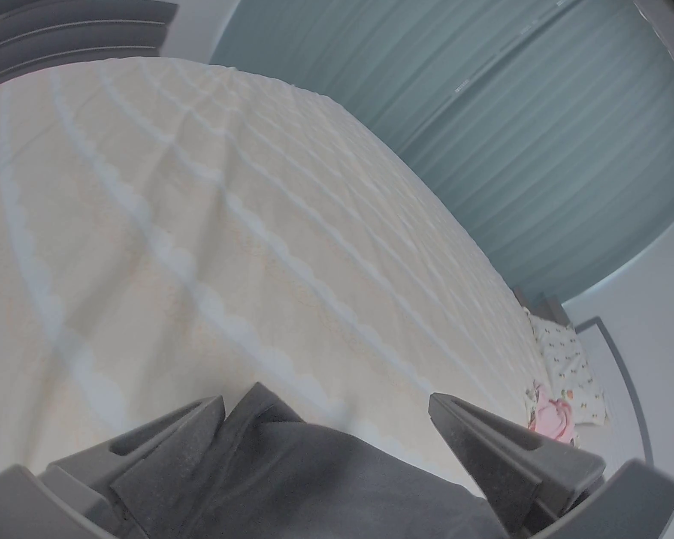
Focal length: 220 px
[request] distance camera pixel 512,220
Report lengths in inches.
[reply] approximately 48.2 inches
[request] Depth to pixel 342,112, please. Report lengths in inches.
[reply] approximately 33.8 inches
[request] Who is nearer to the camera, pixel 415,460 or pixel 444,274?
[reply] pixel 415,460
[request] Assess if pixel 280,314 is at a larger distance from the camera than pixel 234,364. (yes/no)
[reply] yes
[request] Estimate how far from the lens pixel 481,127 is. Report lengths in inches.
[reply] approximately 41.0 inches
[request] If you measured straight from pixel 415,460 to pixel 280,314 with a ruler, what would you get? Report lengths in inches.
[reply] approximately 6.5 inches
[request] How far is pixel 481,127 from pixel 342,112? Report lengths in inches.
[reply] approximately 32.7 inches
